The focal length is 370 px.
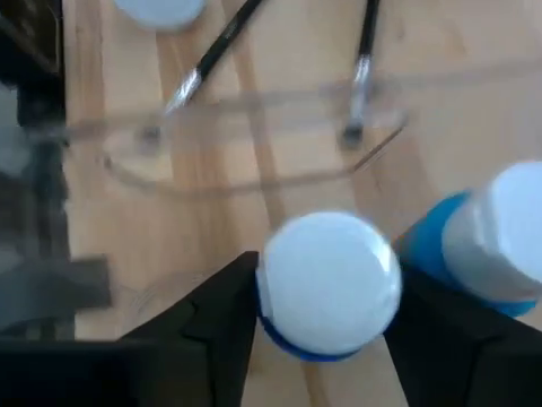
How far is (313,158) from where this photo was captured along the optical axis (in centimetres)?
19.0

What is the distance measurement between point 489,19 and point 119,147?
0.230 metres

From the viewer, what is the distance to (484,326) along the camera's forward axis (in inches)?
2.44

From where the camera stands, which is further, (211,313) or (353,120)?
(353,120)

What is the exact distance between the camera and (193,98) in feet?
0.673

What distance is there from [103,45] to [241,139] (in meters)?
0.106

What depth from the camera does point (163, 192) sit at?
187 mm

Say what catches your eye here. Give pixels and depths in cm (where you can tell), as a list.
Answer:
- white-capped blue paint bottle [329,282]: 7.3 cm
- clear tray [248,147]

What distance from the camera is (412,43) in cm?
21.3

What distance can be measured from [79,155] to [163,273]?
8.0 centimetres

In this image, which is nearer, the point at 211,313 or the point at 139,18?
the point at 211,313

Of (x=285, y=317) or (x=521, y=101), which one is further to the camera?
(x=521, y=101)

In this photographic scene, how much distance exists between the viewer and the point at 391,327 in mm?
90

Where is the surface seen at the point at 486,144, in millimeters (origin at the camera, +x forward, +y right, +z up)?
(190, 114, 31)

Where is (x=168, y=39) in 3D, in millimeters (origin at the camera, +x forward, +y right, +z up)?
(220, -61, 98)

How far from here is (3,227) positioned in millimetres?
181

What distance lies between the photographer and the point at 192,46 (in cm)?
21.7

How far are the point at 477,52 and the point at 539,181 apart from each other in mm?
175
